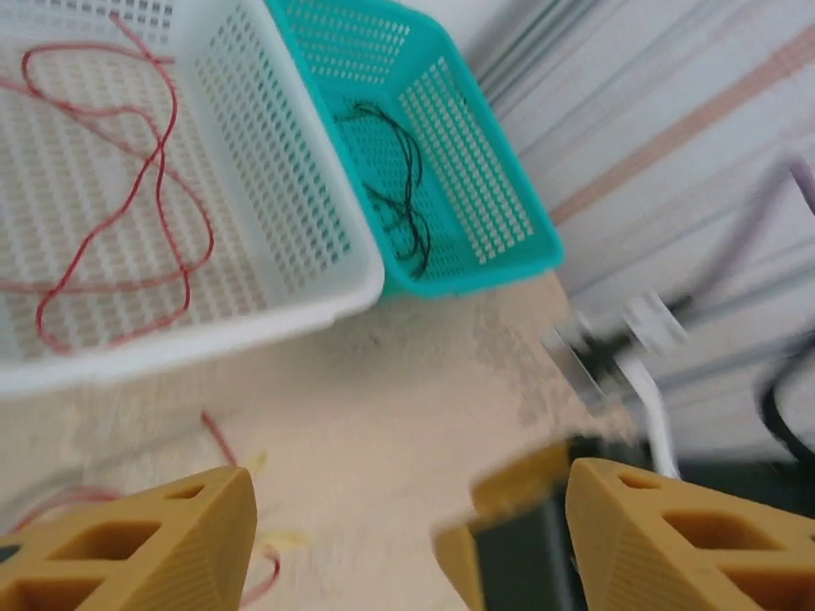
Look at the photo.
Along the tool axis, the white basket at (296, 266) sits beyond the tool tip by 313mm.
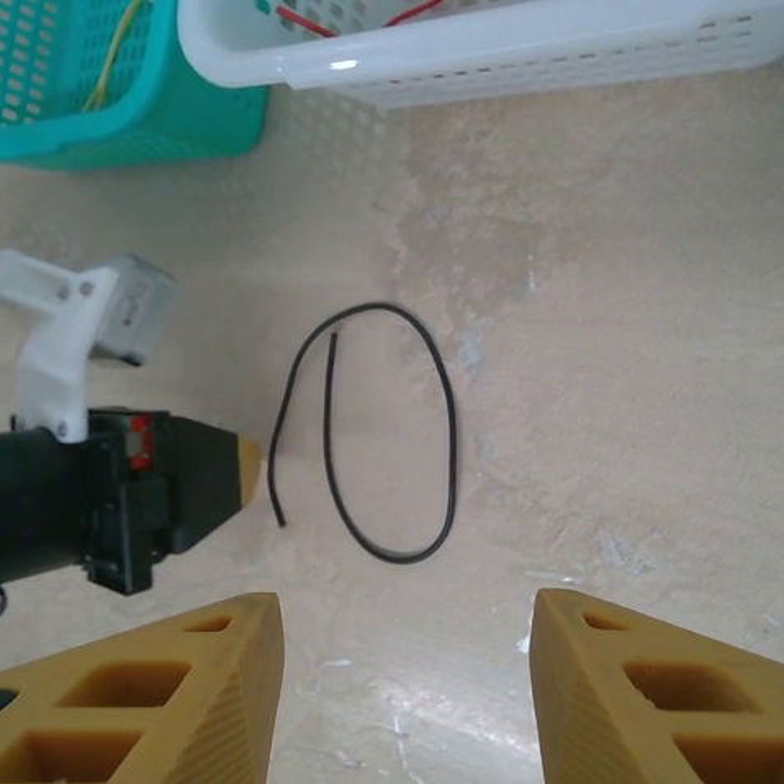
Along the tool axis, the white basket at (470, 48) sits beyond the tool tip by 162mm.
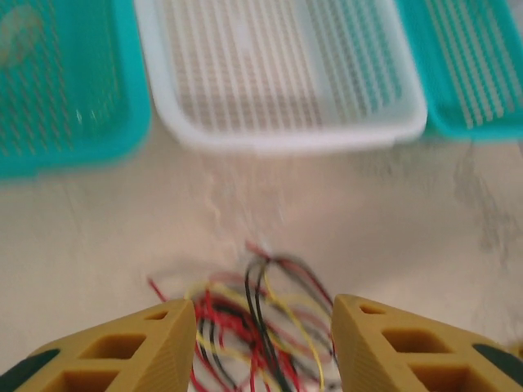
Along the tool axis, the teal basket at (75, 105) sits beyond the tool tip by 207mm.
